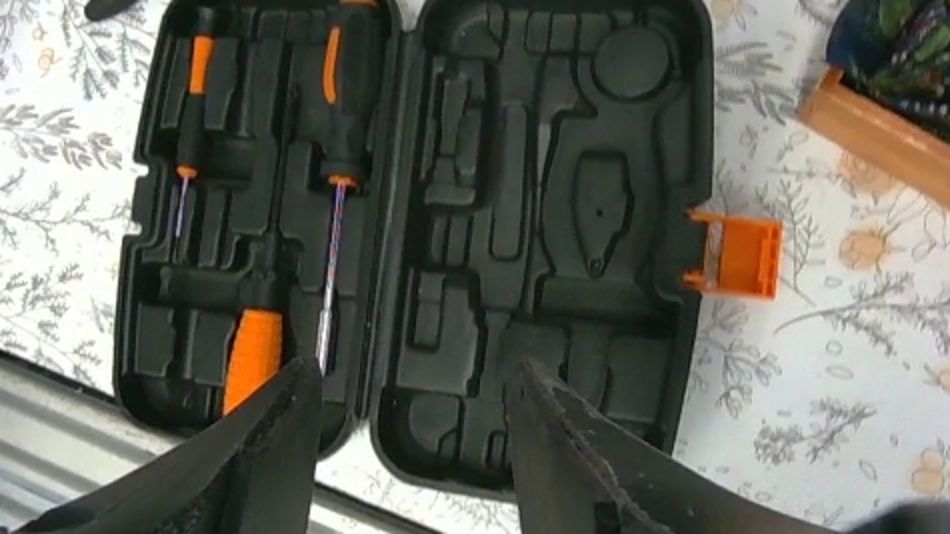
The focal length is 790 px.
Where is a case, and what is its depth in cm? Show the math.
Position in the image: (519, 225)
Endpoints: (135, 205), (703, 246)
Size in the image = sqrt((703 - 135)**2 + (246 - 205)**2) = 569 px
True size ~ 29.5 cm
Depth = focal length * true size / size in the image = 790 * 29.5 / 569 = 41.0 cm
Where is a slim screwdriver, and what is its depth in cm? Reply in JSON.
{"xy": [359, 35], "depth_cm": 40.0}
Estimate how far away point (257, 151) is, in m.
0.422
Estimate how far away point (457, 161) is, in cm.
38.9
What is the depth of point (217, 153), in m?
0.442
